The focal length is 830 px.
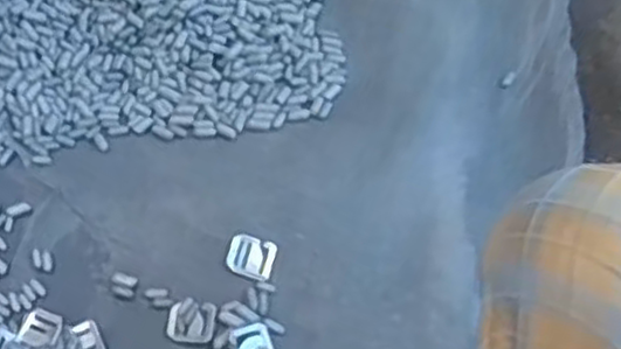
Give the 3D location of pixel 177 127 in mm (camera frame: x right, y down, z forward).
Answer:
(-112, -39, 694)

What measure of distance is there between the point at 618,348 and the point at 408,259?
305mm

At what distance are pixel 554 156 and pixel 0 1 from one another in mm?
478

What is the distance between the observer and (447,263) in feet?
2.172

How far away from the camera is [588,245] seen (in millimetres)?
363

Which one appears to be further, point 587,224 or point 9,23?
point 9,23

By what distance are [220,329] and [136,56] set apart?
0.248 meters

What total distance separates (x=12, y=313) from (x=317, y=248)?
23.8cm

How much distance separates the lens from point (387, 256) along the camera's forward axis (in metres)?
0.660

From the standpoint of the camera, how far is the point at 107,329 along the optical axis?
0.614 meters

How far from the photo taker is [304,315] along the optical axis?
0.638 metres

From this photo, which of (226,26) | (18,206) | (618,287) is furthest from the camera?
(226,26)

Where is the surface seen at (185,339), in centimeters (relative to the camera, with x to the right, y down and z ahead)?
(-9.3, 12.2, 61.6)

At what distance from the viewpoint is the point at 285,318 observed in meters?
0.636

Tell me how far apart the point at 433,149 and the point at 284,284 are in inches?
6.67

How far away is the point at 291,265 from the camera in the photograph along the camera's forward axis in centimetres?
65.2

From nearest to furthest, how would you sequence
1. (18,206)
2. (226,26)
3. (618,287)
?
(618,287) → (18,206) → (226,26)

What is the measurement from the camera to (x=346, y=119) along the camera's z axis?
71.6 cm

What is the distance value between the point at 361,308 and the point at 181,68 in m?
0.249

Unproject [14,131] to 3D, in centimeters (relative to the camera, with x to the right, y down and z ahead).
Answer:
(-24.8, -3.6, 67.4)

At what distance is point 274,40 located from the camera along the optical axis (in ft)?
2.405

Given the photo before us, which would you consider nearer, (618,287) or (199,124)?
(618,287)

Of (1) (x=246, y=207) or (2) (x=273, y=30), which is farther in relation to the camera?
(2) (x=273, y=30)
